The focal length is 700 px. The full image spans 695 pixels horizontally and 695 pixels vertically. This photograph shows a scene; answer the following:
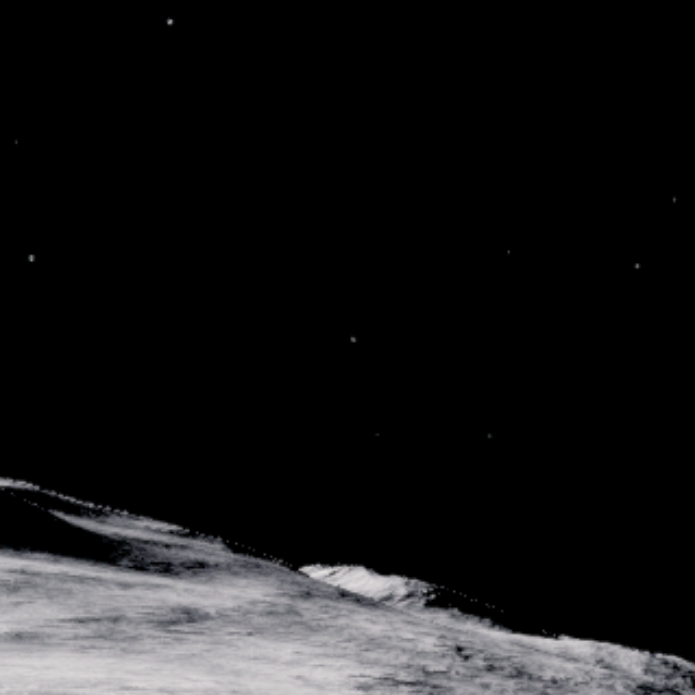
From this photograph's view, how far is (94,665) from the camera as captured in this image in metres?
28.2

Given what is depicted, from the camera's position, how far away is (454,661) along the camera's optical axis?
60.3m

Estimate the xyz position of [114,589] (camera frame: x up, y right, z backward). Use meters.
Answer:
(-23.06, -21.77, -60.03)

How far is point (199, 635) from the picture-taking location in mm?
44478

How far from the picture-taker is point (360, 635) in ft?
211

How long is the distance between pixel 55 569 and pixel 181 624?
2755 cm

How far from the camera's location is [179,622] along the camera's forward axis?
48.7m

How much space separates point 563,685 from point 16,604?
47.9 meters

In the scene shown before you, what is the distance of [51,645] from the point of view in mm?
31861

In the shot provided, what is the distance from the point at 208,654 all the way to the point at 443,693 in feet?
48.7

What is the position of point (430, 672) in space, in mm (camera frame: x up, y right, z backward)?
(-25190, 6255, -49974)

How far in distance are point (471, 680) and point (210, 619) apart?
21096 mm

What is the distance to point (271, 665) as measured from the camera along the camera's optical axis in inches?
1479

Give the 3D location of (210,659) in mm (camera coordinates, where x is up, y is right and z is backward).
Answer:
(-17754, -7693, -35848)

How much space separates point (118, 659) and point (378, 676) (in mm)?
18341

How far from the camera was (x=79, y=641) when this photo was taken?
3435cm

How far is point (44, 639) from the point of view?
110ft
